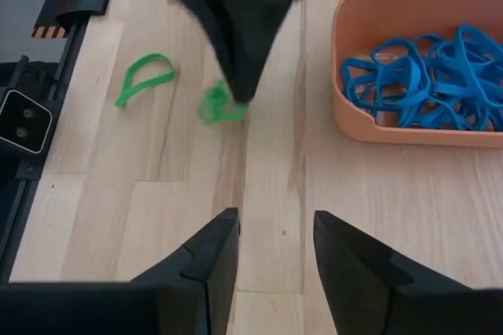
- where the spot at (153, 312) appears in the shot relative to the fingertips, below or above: below
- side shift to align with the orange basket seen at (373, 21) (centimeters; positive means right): 8.1
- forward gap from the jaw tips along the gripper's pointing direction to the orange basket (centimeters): 15.5
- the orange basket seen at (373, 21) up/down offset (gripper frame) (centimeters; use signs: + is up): 8.0
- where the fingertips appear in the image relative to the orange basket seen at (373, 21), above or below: below
